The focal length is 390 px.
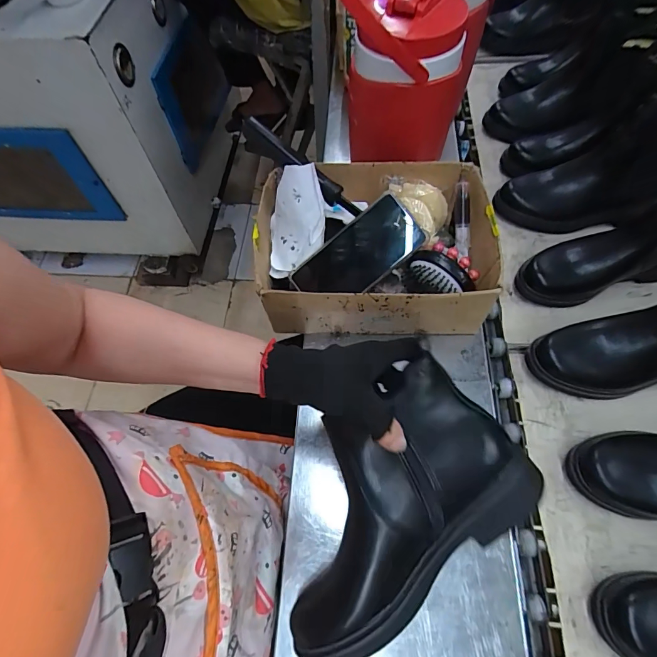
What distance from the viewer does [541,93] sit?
0.662m

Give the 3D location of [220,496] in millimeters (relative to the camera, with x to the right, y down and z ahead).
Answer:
(-95, 147, 337)

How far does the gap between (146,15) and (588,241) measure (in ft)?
3.724

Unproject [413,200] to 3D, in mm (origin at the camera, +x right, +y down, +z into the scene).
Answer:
(109, -164, 494)

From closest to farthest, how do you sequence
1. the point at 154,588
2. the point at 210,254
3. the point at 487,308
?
1. the point at 154,588
2. the point at 487,308
3. the point at 210,254

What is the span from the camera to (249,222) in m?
1.532

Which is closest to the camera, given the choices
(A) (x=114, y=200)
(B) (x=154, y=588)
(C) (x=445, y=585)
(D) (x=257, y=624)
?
(B) (x=154, y=588)

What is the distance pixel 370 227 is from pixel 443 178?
0.122 meters

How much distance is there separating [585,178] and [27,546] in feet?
2.341

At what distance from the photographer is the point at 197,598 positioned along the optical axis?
0.277 meters

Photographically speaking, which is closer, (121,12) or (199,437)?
(199,437)

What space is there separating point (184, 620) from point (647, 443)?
1.567ft

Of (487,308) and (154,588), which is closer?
(154,588)

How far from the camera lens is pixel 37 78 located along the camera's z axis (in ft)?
2.783

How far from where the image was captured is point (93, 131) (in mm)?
941

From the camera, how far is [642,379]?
1.504ft

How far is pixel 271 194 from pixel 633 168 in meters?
0.492

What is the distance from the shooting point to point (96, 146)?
97.3 cm

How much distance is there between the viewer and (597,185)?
55.6 centimetres

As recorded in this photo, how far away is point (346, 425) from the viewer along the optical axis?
1.014ft

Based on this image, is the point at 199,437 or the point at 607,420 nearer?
the point at 199,437

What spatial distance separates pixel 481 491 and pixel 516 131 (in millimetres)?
639

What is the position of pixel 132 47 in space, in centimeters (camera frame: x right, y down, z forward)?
(-46.1, -66.2, 90.7)
